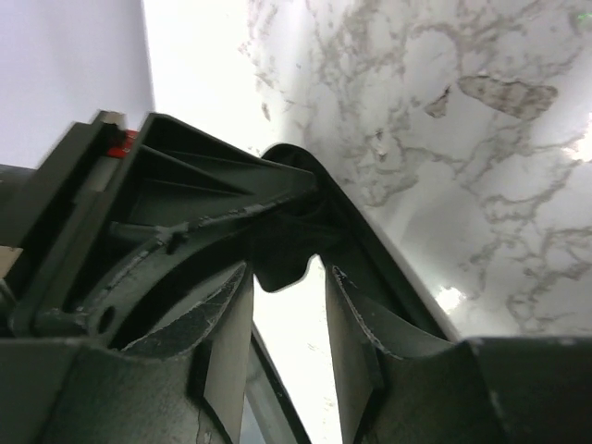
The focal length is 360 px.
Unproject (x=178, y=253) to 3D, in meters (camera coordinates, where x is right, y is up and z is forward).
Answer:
(-0.041, -0.011, 0.129)

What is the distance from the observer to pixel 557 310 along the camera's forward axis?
96mm

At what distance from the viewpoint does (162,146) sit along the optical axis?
0.16 m

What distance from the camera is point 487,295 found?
0.11 metres

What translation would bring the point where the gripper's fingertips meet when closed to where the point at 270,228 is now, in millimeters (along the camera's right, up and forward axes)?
(-9, 18, 15)

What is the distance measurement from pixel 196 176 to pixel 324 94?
6.8cm

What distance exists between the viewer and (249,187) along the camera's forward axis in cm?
16.0

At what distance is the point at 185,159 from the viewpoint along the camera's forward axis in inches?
6.42

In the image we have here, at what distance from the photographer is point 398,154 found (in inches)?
5.23

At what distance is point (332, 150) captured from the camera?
0.556 ft

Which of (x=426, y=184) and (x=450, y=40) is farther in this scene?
(x=426, y=184)

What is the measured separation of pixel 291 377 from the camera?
30.3 centimetres

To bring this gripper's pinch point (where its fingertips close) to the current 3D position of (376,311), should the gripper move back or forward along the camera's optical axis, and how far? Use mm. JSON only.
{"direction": "back", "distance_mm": 54}

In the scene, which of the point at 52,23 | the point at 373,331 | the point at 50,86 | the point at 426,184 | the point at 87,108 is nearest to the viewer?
the point at 373,331

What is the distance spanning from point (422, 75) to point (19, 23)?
1.778ft

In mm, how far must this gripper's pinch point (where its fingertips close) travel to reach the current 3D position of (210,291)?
37

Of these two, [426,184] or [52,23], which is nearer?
[426,184]

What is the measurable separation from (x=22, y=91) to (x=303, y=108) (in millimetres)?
514

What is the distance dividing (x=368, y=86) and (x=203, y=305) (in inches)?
3.92

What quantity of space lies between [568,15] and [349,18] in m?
0.08

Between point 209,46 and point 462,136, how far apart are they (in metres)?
0.23

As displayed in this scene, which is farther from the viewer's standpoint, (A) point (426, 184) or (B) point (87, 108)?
(B) point (87, 108)

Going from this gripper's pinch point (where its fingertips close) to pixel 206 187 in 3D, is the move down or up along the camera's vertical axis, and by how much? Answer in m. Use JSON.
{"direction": "up", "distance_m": 0.036}

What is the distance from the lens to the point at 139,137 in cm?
14.2

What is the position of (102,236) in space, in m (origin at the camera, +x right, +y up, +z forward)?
(-0.060, -0.004, 0.112)

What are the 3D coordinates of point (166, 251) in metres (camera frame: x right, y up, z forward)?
(-0.043, -0.010, 0.121)

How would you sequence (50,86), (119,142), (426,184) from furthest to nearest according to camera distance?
(50,86), (119,142), (426,184)
